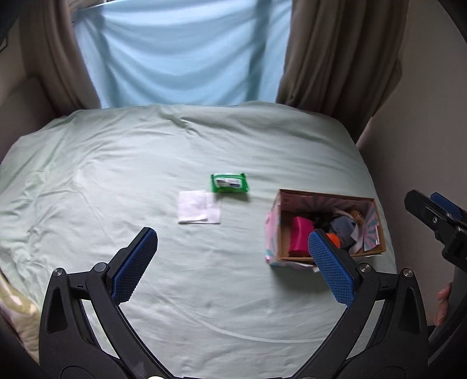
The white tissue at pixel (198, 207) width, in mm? About 119 mm.
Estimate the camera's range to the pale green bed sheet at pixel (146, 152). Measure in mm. About 607 mm.
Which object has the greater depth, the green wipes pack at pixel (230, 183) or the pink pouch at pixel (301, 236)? The green wipes pack.
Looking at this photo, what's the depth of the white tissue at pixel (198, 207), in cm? About 49.2 cm.
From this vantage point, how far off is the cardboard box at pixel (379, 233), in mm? About 333 mm.
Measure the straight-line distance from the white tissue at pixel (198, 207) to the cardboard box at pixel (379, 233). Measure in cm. About 51.3 cm.
